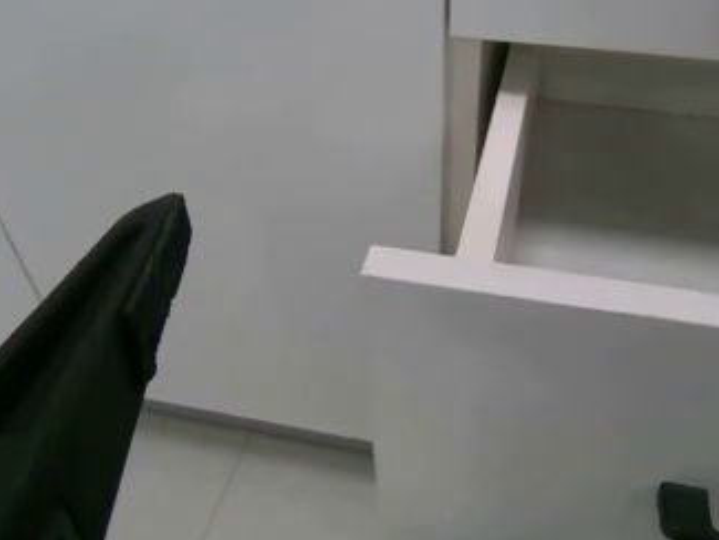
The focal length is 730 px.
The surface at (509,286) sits 0.271 m from the camera.
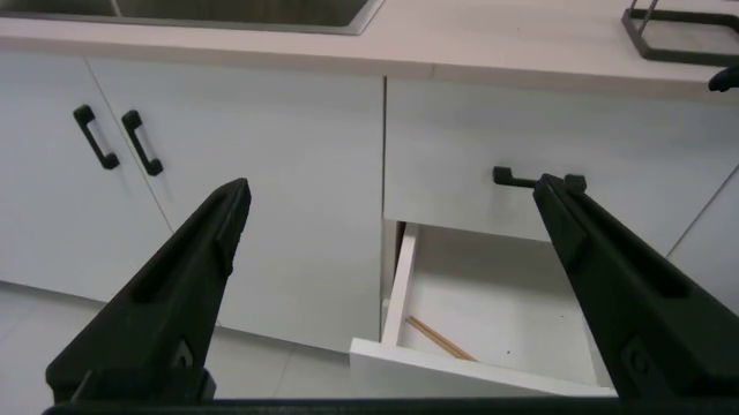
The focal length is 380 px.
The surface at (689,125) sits 0.378 m from the camera.
